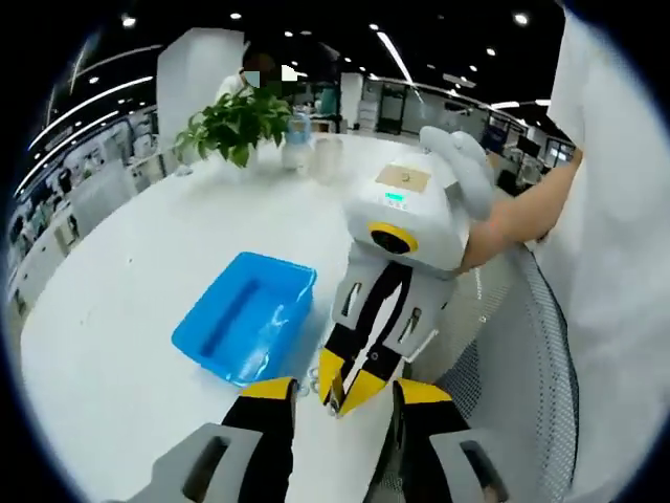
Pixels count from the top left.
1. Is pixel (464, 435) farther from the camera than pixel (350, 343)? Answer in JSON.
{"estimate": false}
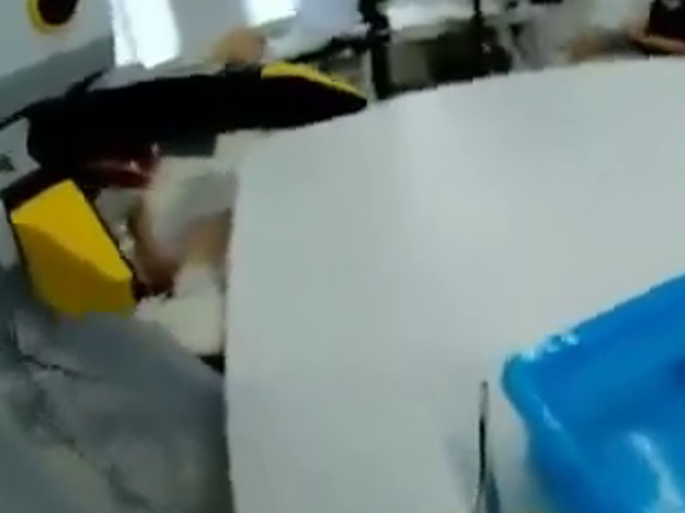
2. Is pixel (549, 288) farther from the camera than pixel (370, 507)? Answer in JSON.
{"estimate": true}
